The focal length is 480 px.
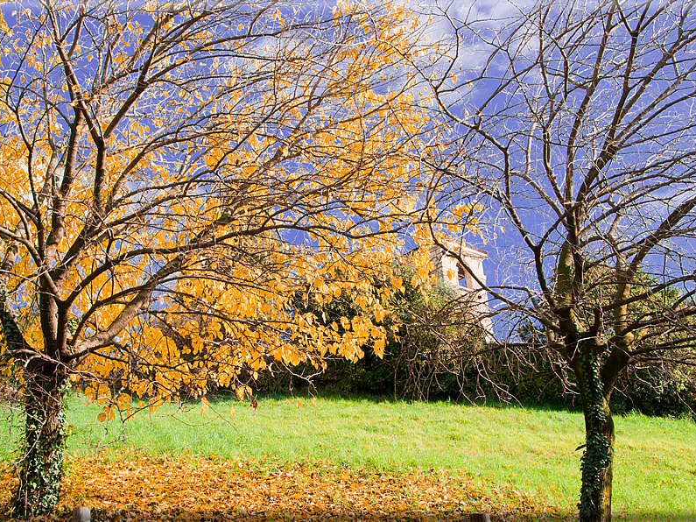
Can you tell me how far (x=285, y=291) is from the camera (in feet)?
15.6

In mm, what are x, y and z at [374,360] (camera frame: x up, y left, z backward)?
(-3114, -817, -15178)

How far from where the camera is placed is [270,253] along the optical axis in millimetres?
4976

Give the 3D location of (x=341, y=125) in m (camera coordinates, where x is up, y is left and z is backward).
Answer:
(1.65, 0.08, -5.91)

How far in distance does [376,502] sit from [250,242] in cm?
437

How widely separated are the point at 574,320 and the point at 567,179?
1.50 m

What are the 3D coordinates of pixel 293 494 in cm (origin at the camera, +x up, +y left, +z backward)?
(-348, 81, -719)

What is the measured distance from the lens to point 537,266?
5.20 m

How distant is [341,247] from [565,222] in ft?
7.58

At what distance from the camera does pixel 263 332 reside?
5.16m

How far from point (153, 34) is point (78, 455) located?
7.54m

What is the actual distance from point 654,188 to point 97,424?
10967 mm

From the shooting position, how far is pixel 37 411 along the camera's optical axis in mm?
4880

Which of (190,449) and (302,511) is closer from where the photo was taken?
(302,511)

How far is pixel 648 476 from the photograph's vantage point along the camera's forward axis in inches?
351

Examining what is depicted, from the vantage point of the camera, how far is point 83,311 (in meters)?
5.81

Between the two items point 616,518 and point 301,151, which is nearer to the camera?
point 301,151

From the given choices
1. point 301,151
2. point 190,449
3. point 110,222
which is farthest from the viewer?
point 190,449

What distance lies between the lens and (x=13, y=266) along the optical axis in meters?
5.40

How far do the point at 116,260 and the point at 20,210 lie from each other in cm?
117

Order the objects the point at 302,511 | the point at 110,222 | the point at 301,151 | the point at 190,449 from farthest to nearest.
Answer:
1. the point at 190,449
2. the point at 302,511
3. the point at 110,222
4. the point at 301,151

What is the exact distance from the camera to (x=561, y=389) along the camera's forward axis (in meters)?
13.8

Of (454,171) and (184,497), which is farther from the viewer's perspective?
(184,497)
